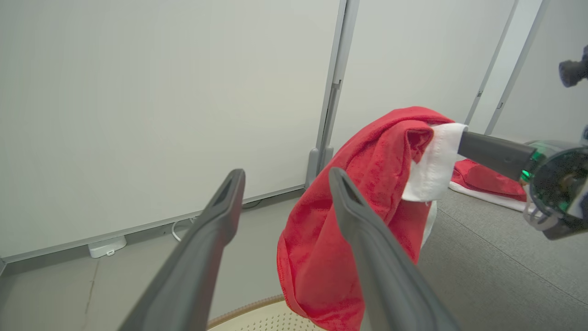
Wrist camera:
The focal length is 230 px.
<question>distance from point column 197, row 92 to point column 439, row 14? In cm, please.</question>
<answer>95.4 centimeters</answer>
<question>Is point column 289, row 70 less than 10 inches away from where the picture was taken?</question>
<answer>no</answer>
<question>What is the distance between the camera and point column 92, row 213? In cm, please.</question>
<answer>56.9 centimeters</answer>
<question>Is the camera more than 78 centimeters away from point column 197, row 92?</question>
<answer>no</answer>
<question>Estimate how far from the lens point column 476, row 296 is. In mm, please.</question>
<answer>356 millimeters</answer>
